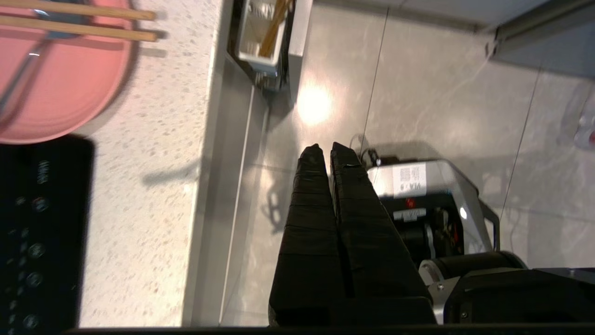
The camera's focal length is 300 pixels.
The depth of the spot at (69, 247) is 29.6 cm.
The estimated depth of the spot at (76, 245) from the camera is 29.7 cm.
From the camera's viewpoint, the closer of the spot at (39, 74) and the spot at (505, 225) is the spot at (39, 74).
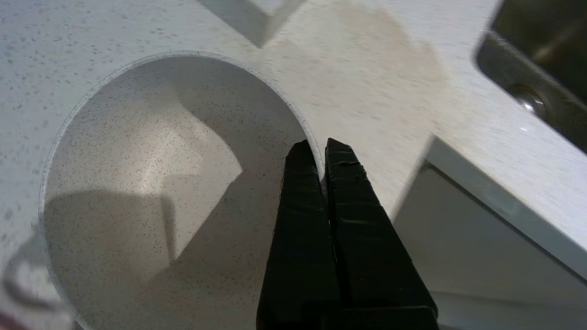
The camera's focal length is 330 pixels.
The depth of the spot at (445, 70) is 34.7 cm.
The estimated depth of the spot at (530, 241) from the camera is 36.6 cm.
From the camera's viewpoint, the closer of the spot at (362, 130) and the spot at (125, 268) is the spot at (125, 268).
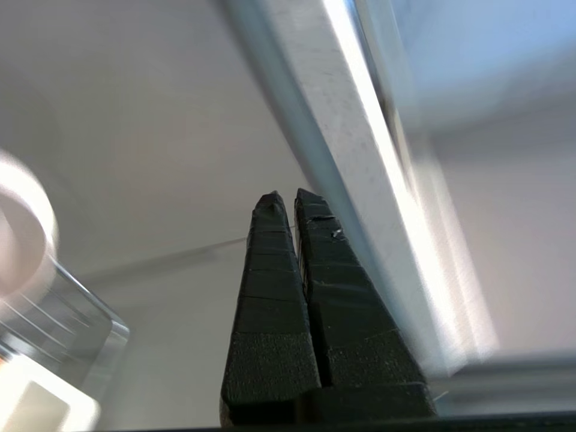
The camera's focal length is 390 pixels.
The depth of the spot at (372, 330) is 7.9 cm.
The estimated depth of the spot at (143, 394) from the camera is 34.5 cm.
From the camera's viewpoint, the closer of the spot at (198, 150) and the spot at (263, 46) is the spot at (263, 46).
